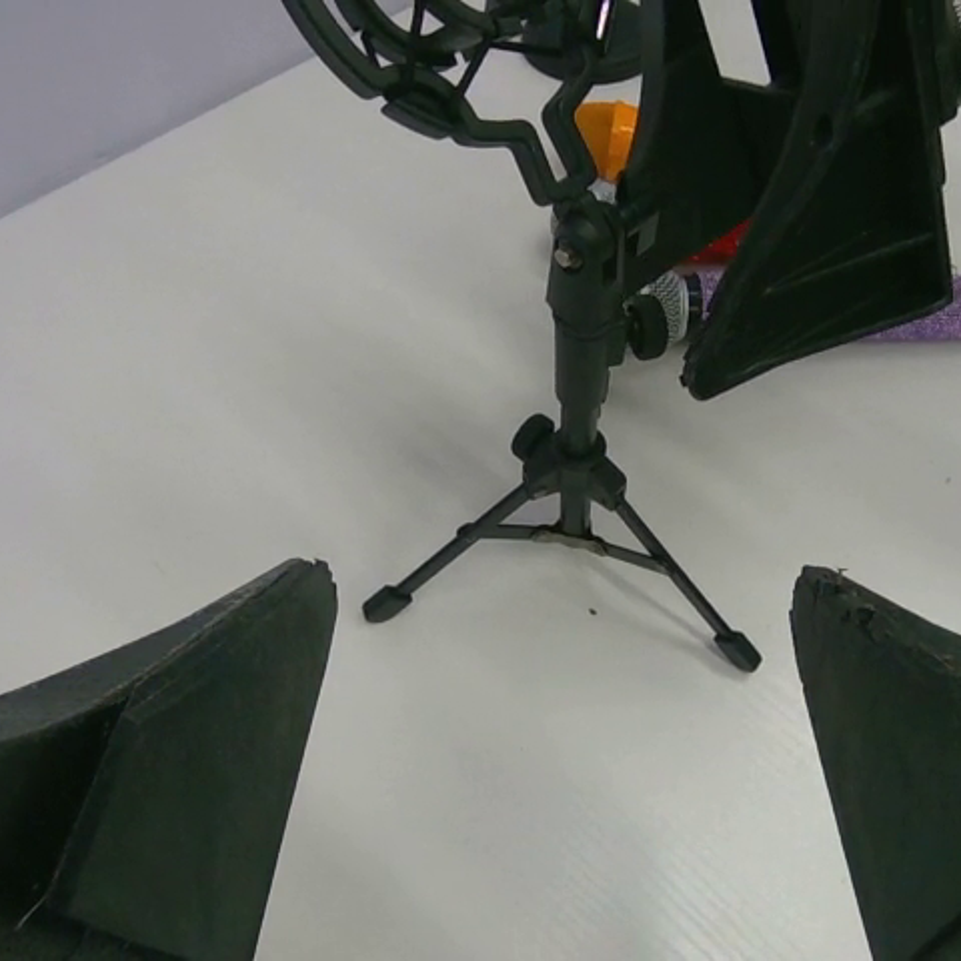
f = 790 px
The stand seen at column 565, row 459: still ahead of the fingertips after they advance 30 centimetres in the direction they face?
no
